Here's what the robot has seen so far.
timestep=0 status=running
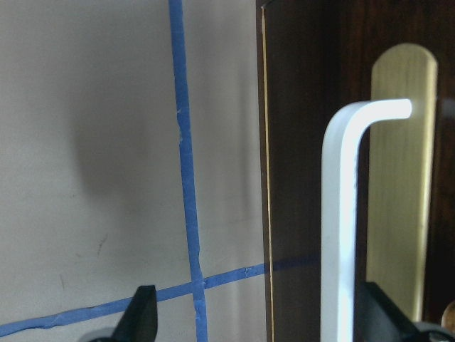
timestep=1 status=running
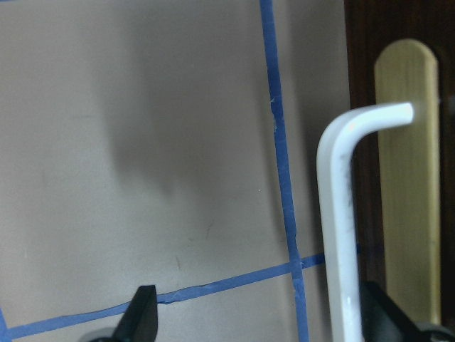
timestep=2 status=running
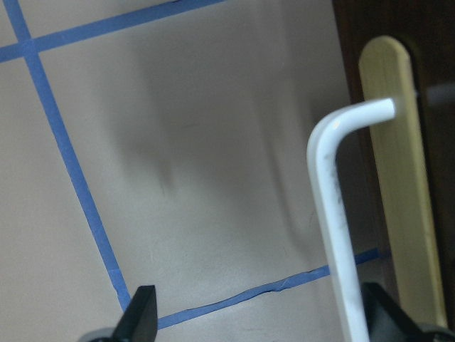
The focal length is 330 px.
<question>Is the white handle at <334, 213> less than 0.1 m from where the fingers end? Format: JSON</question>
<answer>{"value": true}</answer>
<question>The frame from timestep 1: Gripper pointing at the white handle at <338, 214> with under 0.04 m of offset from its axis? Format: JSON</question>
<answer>{"value": false}</answer>
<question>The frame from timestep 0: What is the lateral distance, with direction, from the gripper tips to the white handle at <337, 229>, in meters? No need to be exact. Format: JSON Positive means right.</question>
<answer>{"right_m": 0.03}</answer>
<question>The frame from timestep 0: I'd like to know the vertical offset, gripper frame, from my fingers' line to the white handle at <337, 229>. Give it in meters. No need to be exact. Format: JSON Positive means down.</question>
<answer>{"down_m": -0.04}</answer>
